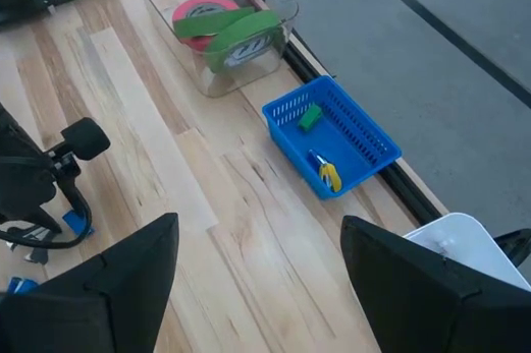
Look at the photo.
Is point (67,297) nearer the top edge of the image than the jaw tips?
No.
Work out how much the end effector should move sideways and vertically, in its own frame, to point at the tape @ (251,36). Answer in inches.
Right 0.6 in and up 2.7 in.
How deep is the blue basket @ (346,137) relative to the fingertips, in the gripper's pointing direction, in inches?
14.5 in.
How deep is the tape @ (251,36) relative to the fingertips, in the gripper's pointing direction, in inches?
14.6 in.
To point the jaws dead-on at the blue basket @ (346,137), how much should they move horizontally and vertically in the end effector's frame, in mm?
Right 156 mm and down 67 mm.
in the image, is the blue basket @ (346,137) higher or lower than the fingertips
Higher.
